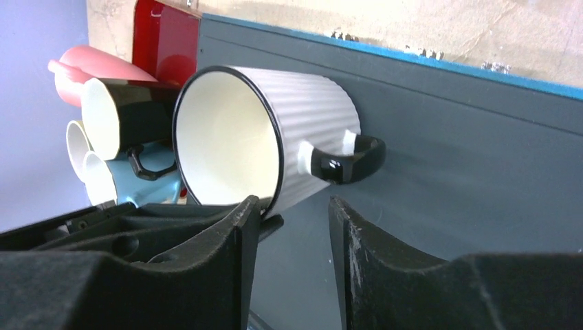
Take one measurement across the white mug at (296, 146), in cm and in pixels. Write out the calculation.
Real size ≈ 12.8 cm
Edges: (173, 133), (385, 156)
Size in pixels = √((385 - 173)² + (156 - 133)²) = 213 px
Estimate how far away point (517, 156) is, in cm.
16.3
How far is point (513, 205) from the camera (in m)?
0.168
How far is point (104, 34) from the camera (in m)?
0.498
